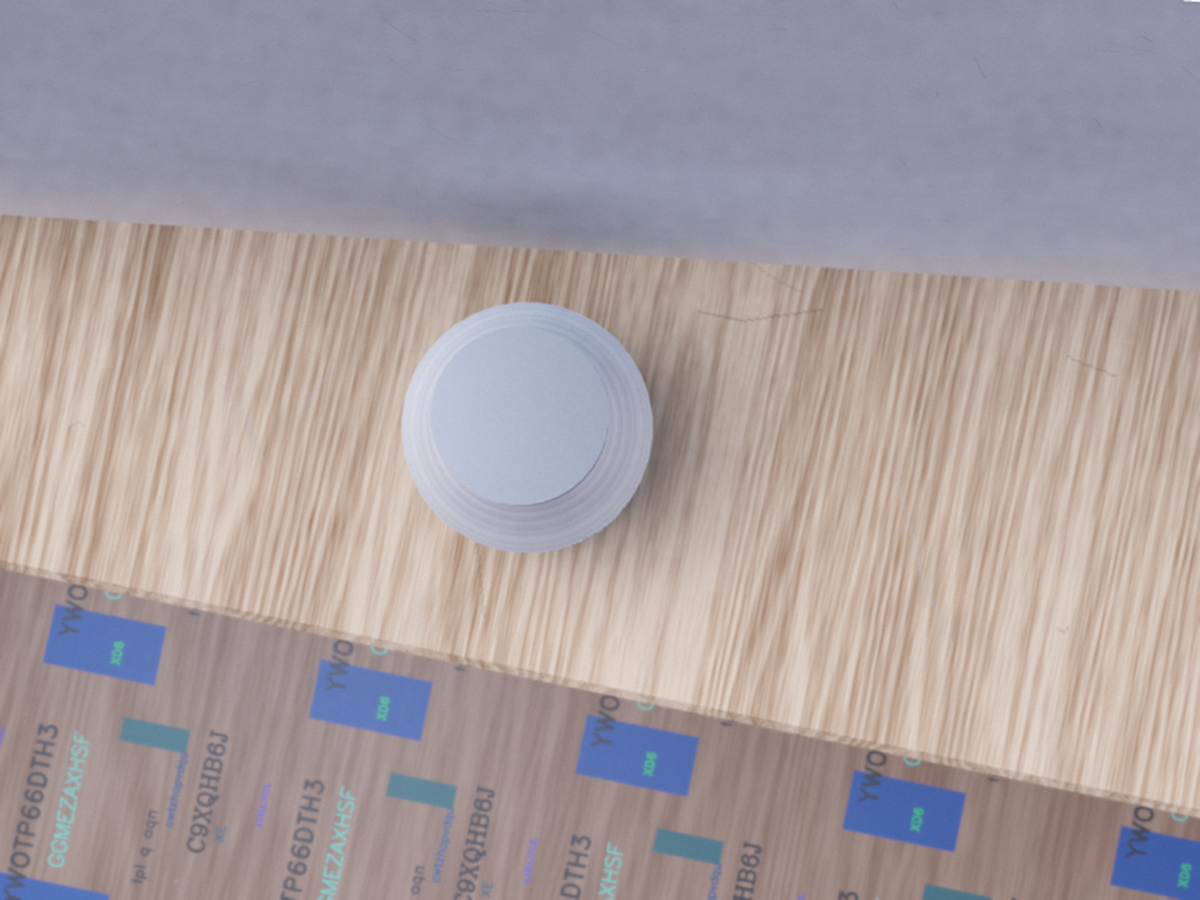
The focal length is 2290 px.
- Which lies at a shorter distance from the camera: point (984,277) or the bottle seen at (527,427)?
= bottle seen at (527,427)
- Which sits in front relative to the camera, point (432,259) or point (398,139)?
= point (398,139)
- What's the camera depth reading for point (1135,17)? Measure in centimetres.
= 26.5
- Estimate the camera's range to point (613,444). Measure in centimetres.
= 40.8
- Distance from the bottle seen at (527,427) to point (1067,147)? Measure in centimetres.
= 10.0
- please estimate depth for point (143,51)
Measure in centimetres.
= 32.2
